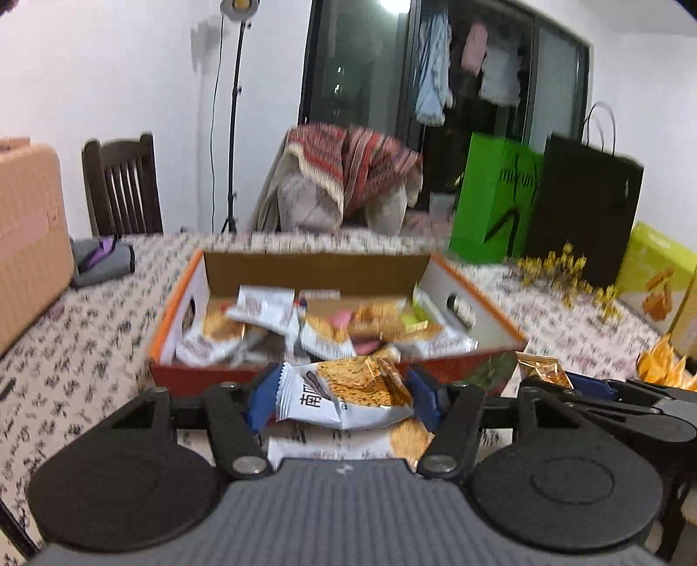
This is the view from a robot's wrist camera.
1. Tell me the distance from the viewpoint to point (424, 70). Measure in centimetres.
214.9 centimetres
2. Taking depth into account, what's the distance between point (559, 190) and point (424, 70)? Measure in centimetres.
221.3 centimetres
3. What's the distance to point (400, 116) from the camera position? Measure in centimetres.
184.0 centimetres
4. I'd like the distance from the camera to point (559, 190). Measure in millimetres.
583 millimetres
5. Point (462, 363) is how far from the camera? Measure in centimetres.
25.8 centimetres
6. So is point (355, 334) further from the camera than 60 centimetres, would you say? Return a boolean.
false
